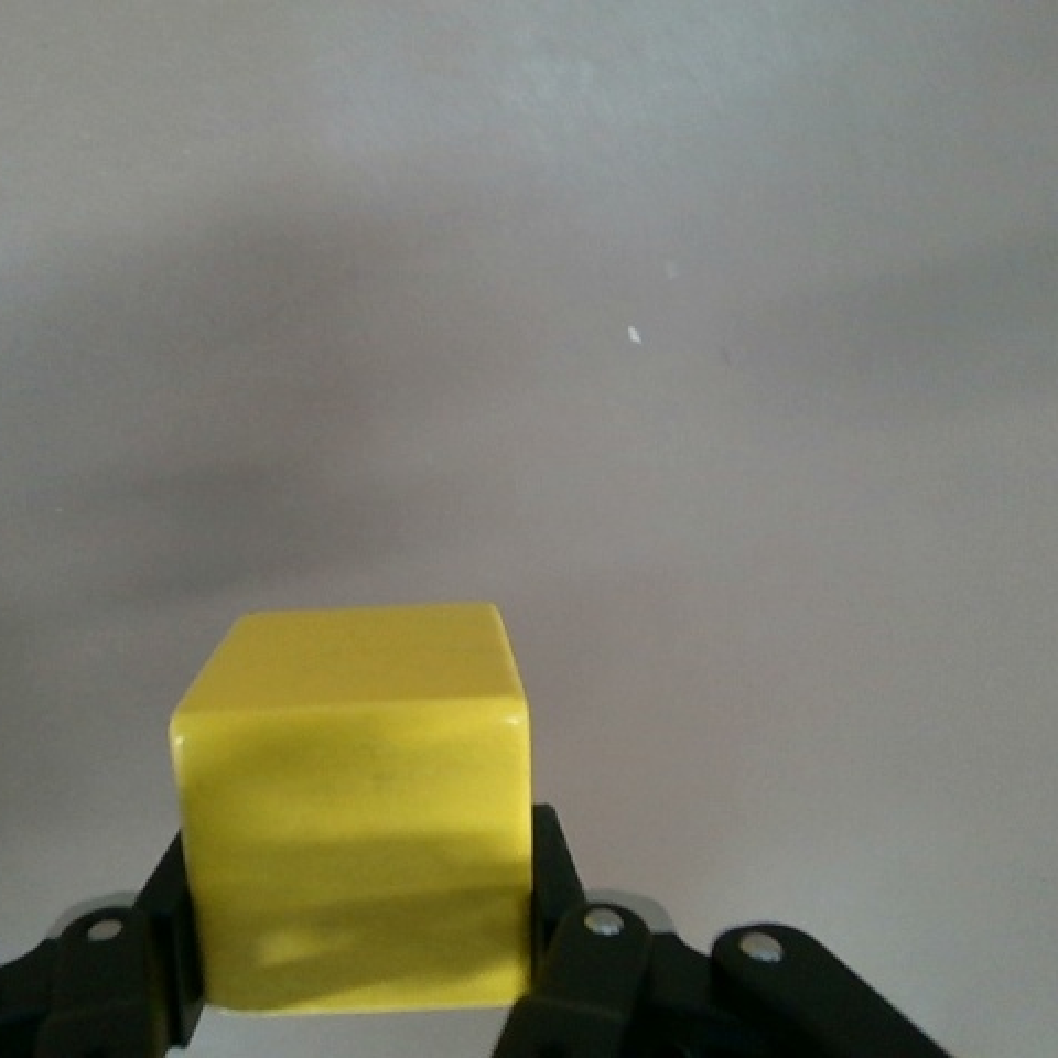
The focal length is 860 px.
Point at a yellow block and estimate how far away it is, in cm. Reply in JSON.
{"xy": [349, 743], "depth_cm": 11.4}
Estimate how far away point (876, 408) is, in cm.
36.1
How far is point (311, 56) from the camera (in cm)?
31.3
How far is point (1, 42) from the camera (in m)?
0.31
